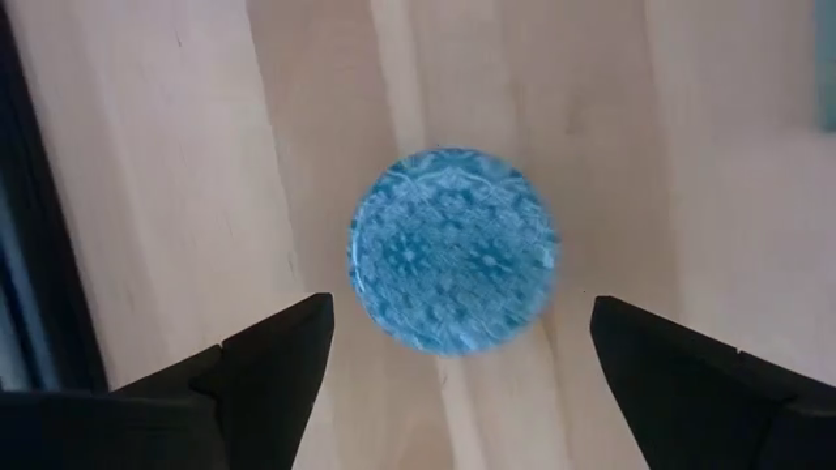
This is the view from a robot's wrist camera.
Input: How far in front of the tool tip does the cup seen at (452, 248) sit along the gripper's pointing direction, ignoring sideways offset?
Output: 1.5 centimetres
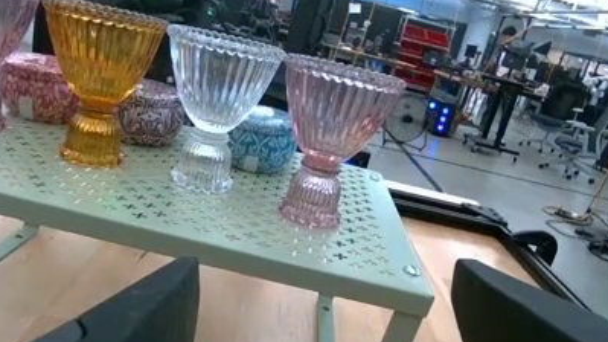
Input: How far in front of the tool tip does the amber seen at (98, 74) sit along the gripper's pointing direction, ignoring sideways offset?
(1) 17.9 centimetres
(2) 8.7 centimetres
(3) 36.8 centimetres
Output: 1
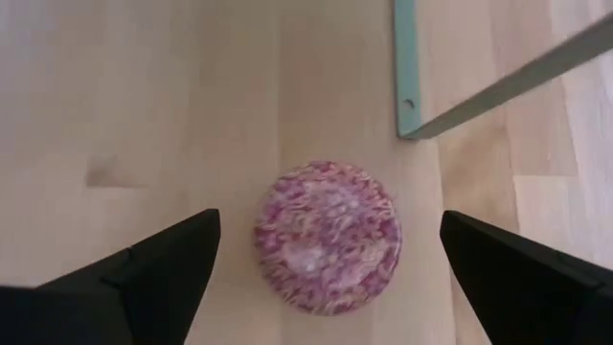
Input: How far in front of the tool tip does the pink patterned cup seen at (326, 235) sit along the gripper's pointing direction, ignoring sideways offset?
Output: 1.1 centimetres
